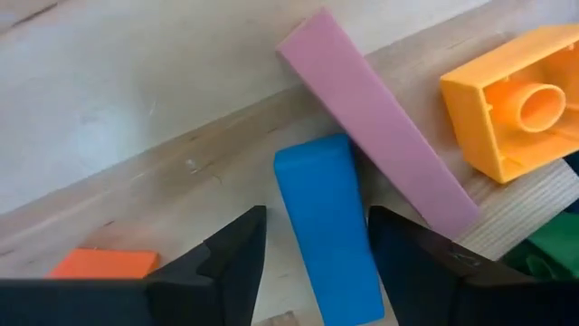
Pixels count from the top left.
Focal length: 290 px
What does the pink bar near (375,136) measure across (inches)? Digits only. 0.6
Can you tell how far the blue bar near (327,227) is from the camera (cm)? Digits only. 9.7
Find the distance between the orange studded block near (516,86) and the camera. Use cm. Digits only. 7.8
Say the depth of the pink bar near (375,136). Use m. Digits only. 0.084
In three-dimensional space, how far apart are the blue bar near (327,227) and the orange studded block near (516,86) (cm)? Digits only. 6.7
